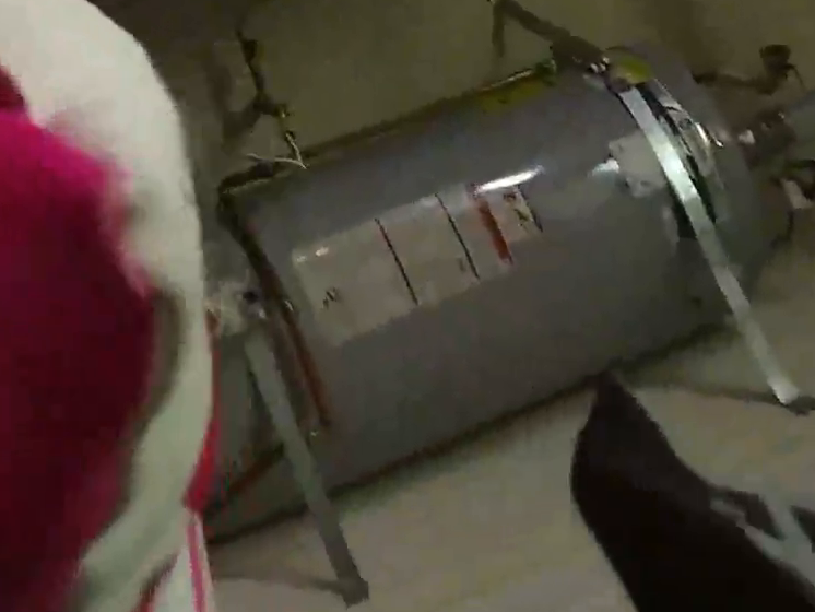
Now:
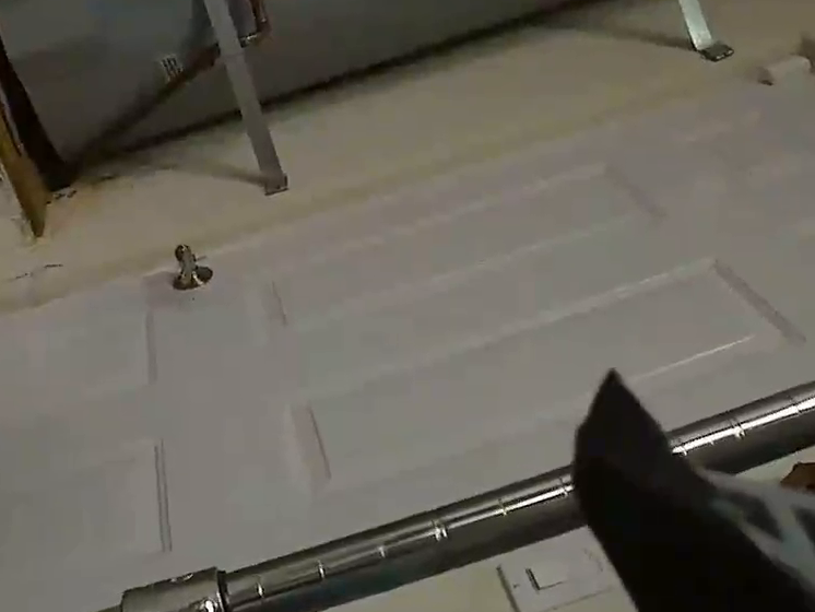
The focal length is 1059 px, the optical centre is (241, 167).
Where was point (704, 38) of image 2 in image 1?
[787, 391]
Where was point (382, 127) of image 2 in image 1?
[462, 514]
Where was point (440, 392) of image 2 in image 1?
out of view
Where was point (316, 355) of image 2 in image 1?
out of view
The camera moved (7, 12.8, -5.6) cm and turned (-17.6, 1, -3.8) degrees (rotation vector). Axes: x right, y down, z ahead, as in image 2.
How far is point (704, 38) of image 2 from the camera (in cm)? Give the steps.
In image 1: (787, 391)
Lens distortion: too large to triangulate
Estimated depth ≈ 194.9 cm
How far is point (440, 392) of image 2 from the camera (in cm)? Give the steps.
In image 1: out of view, so can't triangulate
Estimated depth ≈ 134.8 cm
